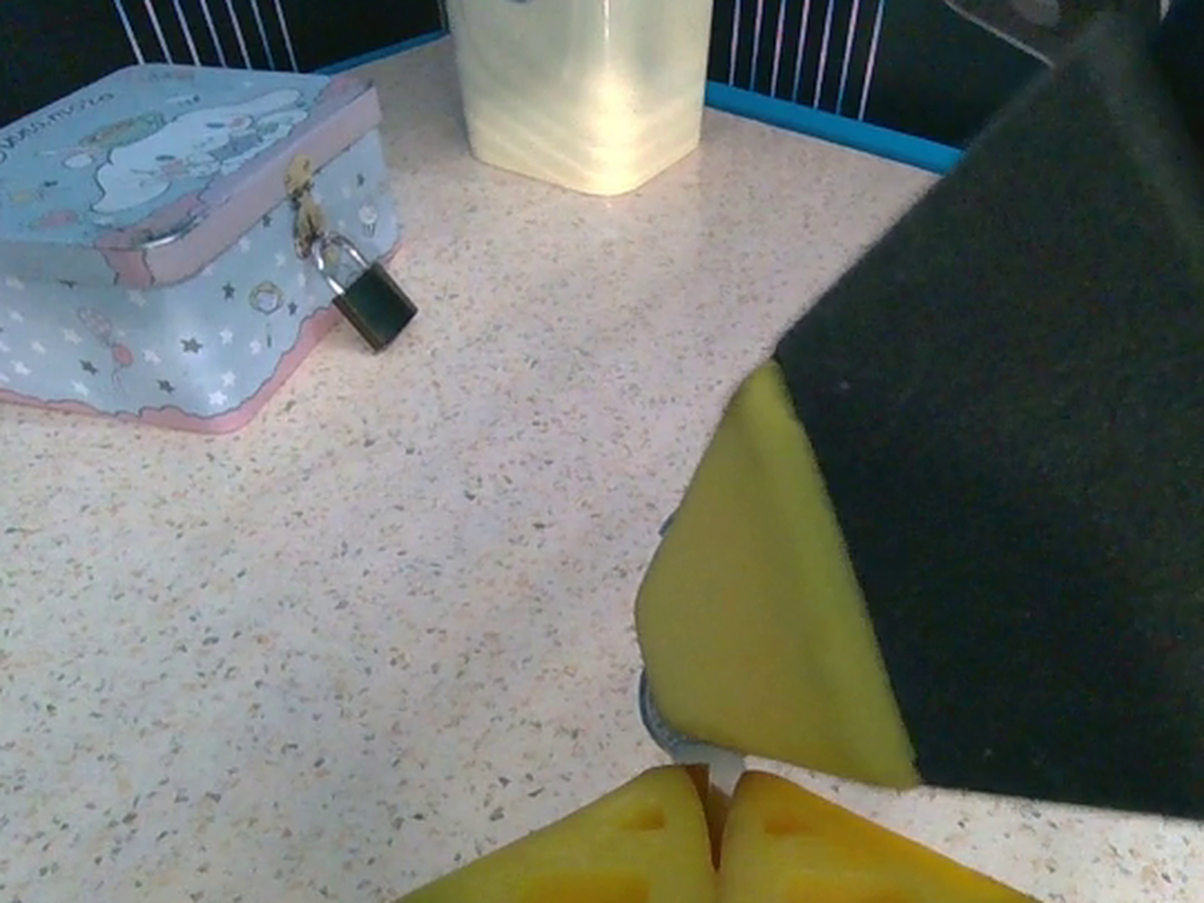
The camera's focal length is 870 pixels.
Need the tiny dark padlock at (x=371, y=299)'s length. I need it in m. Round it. 0.05 m
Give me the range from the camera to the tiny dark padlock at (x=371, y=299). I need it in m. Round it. 0.38 m
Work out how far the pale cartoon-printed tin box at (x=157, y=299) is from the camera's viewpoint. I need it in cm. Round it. 30 cm
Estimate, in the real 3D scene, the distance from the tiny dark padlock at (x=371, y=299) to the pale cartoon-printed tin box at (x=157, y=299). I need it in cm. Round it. 9 cm
